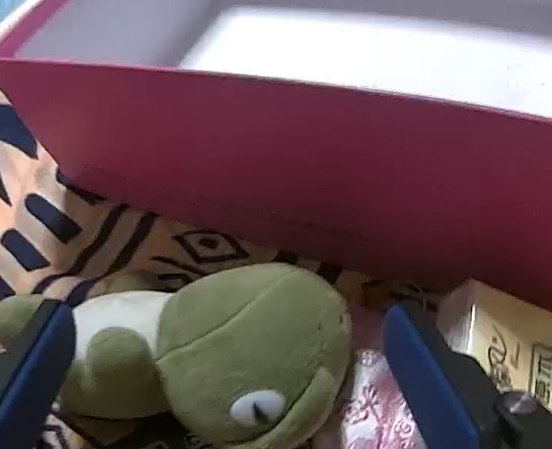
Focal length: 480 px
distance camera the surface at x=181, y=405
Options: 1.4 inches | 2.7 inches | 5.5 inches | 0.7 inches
5.5 inches
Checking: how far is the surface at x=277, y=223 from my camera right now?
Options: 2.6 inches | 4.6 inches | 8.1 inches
8.1 inches
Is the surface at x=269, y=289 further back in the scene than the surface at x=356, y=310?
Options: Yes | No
No
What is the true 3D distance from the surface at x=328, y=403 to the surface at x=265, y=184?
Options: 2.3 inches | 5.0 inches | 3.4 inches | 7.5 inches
3.4 inches
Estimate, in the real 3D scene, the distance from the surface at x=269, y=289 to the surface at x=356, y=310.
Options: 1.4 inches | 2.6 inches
2.6 inches
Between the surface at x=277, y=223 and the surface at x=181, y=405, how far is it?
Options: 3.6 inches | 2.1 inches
3.6 inches
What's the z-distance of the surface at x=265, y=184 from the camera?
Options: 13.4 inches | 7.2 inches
7.2 inches
